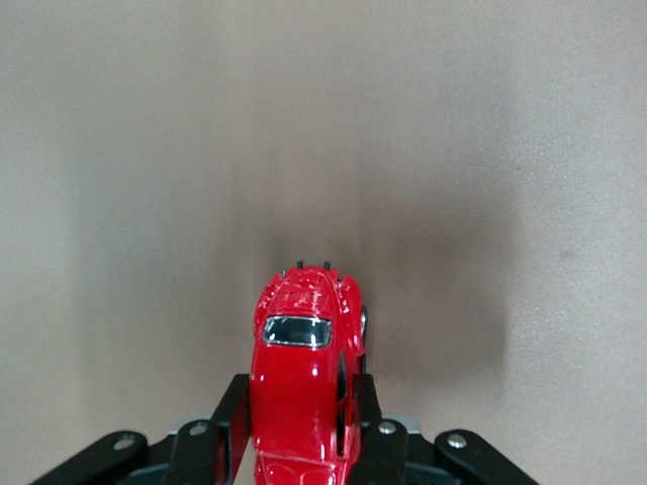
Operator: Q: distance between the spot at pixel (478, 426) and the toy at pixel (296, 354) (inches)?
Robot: 3.5 in.
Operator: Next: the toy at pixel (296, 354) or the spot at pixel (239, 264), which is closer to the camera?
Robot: The toy at pixel (296, 354).
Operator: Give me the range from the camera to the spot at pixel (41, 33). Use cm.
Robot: 19.4 cm.
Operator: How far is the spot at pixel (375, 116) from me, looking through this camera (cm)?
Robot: 15.5 cm.
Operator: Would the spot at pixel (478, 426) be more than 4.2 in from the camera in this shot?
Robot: Yes.
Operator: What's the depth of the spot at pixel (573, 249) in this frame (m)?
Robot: 0.144 m.
